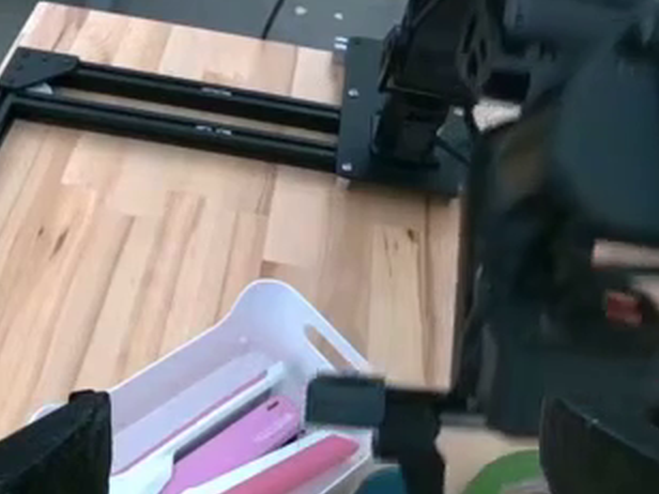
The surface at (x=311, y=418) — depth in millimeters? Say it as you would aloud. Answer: two hundred eighty-eight millimetres
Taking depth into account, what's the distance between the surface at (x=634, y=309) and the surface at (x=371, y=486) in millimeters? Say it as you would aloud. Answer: two hundred thirteen millimetres
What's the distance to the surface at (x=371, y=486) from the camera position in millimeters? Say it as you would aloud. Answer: three hundred ninety-eight millimetres
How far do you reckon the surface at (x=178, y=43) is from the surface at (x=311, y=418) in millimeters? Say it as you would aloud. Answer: five hundred sixty-three millimetres
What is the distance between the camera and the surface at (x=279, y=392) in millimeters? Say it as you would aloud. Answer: four hundred seventy-seven millimetres
